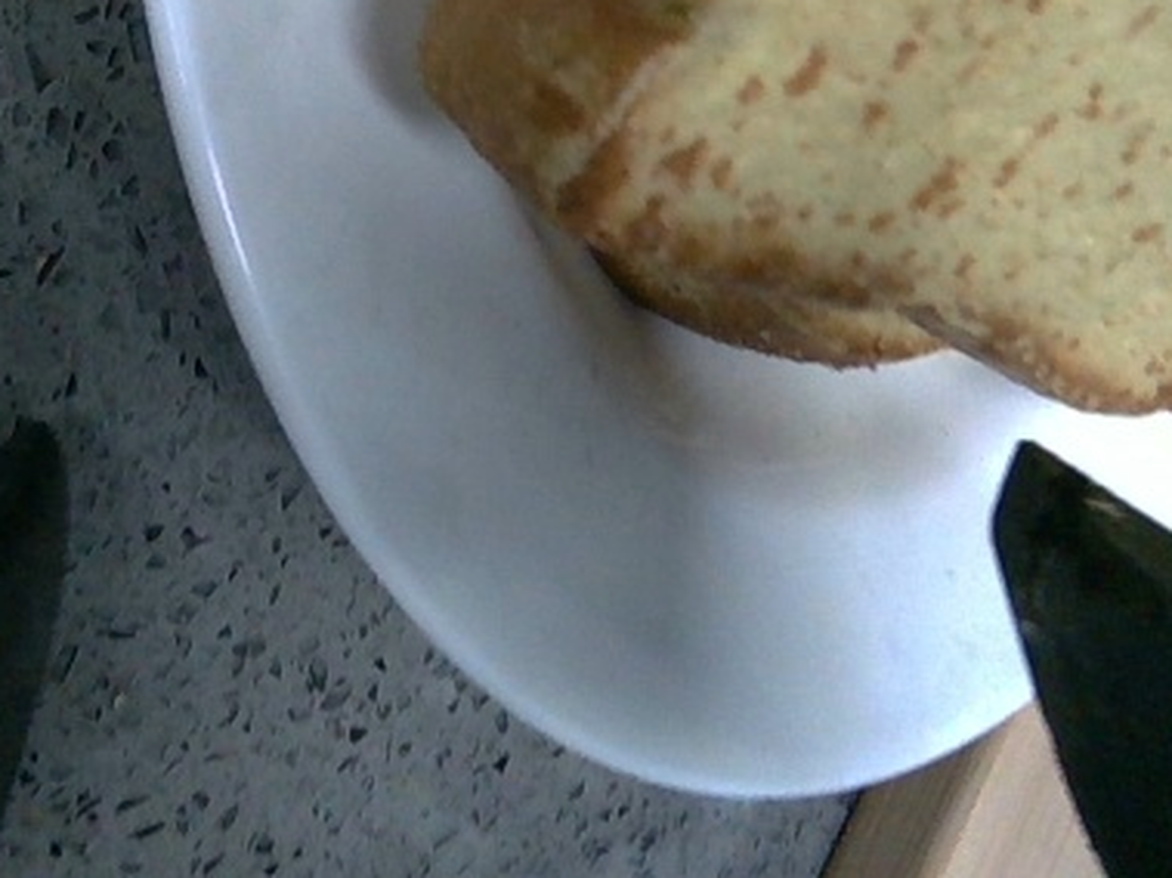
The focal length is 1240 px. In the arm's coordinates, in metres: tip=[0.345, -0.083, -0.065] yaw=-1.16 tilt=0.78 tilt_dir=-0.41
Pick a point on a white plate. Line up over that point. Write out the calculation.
White plate: pixel (709, 561)
Where the gripper would land: (534, 479)
Offset right in the picture ≈ 0.023 m
Offset up in the picture ≈ -0.010 m
Picture right, in the arm's axes = (cos(yaw), sin(yaw)) = (cos(-1.16), sin(-1.16)) = (0.399, -0.917)
Picture up, in the arm's axes = (-sin(yaw), cos(yaw)) = (0.917, 0.399)
Move = offset right × picture right + offset up × picture up = 0.023 × (0.399, -0.917) + (-0.010) × (0.917, 0.399) = (0.000, -0.025) m
New position = tip + move = (0.345, -0.083) + (0.000, -0.025) = (0.345, -0.108) m
Length of the move = √(0.000² + (-0.025)²) = 0.025 m
Lined up before the move (within 0.02 m)? 0.025 ≥ 0.02, so no
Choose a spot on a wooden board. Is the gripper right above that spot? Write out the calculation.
Wooden board: pixel (963, 870)
Where the gripper would land: (534, 479)
Offset right in the picture ≈ 0.109 m
Offset up in the picture ≈ -0.074 m
Picture right, in the arm's axes = (cos(yaw), sin(yaw)) = (cos(-1.16), sin(-1.16)) = (0.399, -0.917)
Picture up, in the arm's axes = (-sin(yaw), cos(yaw)) = (0.917, 0.399)
Move = offset right × picture right + offset up × picture up = 0.109 × (0.399, -0.917) + (-0.074) × (0.917, 0.399) = (-0.024, -0.129) m
New position = tip + move = (0.345, -0.083) + (-0.024, -0.129) = (0.321, -0.212) m
Length of the move = √((-0.024)² + (-0.129)²) = 0.131 m
Lined up (within 0.02 m)? 0.131 ≥ 0.02, so no
